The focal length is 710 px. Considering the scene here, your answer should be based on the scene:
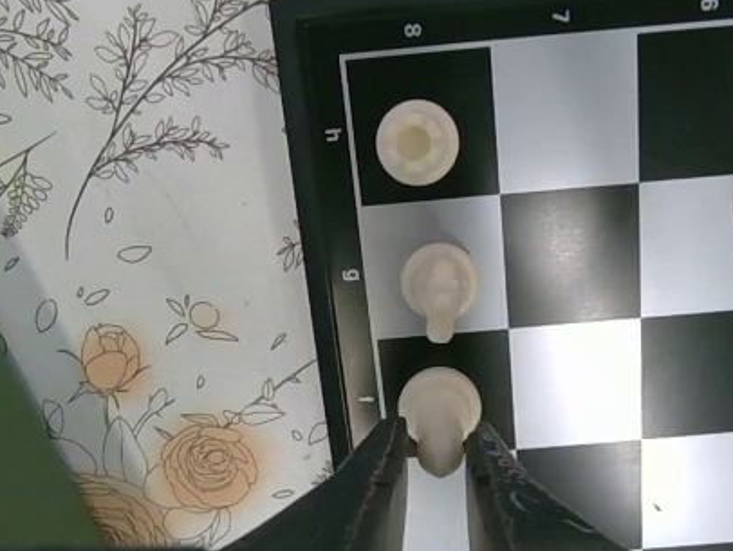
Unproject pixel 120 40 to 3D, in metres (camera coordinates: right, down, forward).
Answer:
(-0.058, -0.055, 0.181)

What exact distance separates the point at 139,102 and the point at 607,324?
126 mm

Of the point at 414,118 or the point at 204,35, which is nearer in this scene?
the point at 414,118

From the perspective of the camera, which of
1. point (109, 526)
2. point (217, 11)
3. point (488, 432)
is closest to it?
point (488, 432)

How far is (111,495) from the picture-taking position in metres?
0.205

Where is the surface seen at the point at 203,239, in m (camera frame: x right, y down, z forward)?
(-0.041, -0.009, 0.188)

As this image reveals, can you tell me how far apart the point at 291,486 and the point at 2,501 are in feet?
0.233

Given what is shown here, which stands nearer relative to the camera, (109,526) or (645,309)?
(645,309)

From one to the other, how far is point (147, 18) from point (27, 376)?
0.100m

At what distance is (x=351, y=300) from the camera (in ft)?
0.554

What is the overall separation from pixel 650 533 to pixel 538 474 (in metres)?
0.035

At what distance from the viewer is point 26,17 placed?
182 mm

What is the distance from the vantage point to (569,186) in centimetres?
15.8

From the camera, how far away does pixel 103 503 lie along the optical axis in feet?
0.676

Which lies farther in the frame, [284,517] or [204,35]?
[204,35]

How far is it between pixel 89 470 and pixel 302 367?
7.0 cm

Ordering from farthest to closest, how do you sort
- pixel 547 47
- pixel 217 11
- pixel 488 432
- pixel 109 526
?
pixel 109 526 > pixel 217 11 > pixel 547 47 > pixel 488 432

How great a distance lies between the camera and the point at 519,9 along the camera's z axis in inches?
6.03

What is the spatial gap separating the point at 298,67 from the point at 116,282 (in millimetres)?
76

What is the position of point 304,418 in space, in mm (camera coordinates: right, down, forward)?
(-17, 39, 194)

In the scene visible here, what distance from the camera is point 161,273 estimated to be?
7.51 inches

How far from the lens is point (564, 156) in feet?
0.516

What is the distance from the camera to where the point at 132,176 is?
18.7 cm
